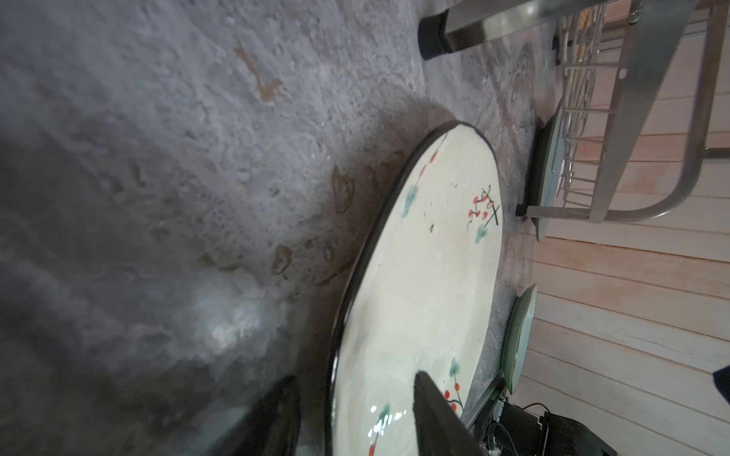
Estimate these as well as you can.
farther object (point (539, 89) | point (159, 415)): point (539, 89)
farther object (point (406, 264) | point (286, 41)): point (406, 264)
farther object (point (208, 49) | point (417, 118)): point (417, 118)
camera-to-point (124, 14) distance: 5 centimeters
